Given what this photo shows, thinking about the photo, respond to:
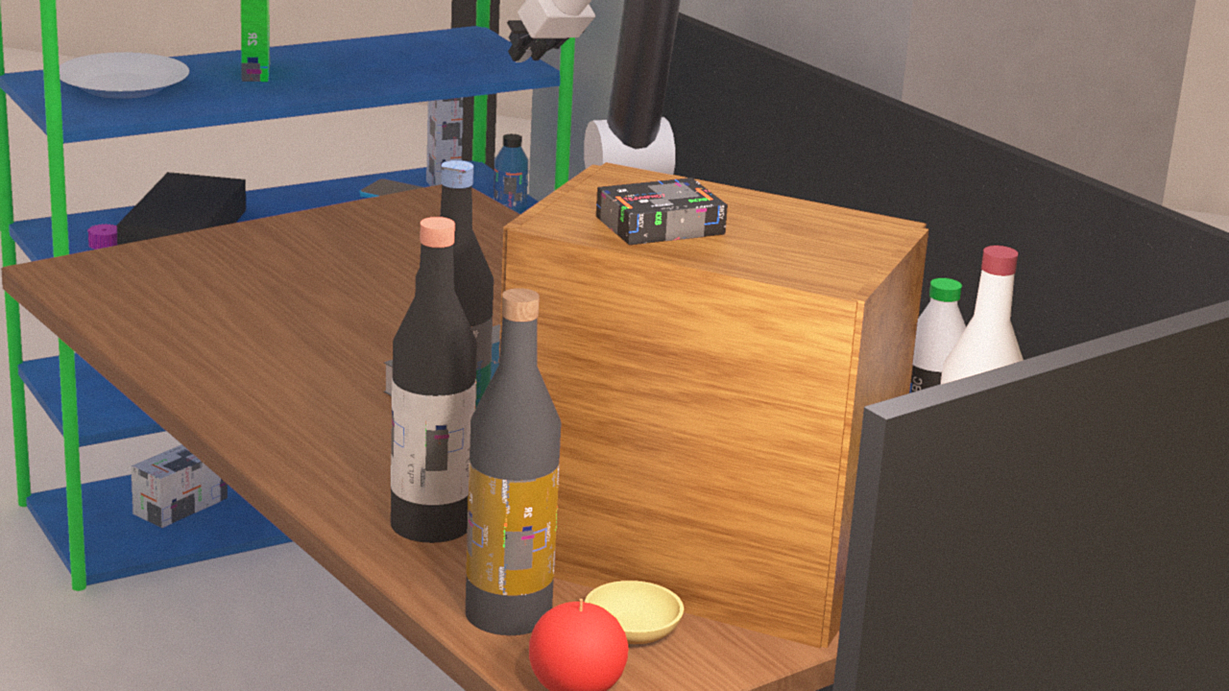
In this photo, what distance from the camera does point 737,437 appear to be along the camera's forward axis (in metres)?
1.843

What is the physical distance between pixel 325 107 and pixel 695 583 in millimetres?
1419

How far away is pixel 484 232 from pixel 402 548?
81.2 cm

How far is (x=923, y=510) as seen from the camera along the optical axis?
1.374 m

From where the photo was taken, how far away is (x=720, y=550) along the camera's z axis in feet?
6.201

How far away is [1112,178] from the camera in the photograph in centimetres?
318.2

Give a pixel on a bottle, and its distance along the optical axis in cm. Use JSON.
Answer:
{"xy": [513, 484], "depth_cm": 181.8}

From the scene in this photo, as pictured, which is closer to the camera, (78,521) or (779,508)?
(779,508)

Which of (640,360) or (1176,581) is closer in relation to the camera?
(1176,581)

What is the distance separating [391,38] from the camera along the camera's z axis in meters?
3.435

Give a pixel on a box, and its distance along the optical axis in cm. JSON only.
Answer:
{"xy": [661, 211], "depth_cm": 184.1}

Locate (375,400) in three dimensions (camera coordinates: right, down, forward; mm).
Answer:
(-249, 58, 2288)

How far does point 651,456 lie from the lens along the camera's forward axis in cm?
188.4

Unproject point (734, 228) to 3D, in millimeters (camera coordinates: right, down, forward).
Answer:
(103, -101, 1891)

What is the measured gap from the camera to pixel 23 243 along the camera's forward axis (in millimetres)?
3190

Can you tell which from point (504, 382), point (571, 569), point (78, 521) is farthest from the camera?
point (78, 521)

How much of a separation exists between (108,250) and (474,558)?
0.953m

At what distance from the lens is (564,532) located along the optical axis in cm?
194.9

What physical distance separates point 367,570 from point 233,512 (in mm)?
1510
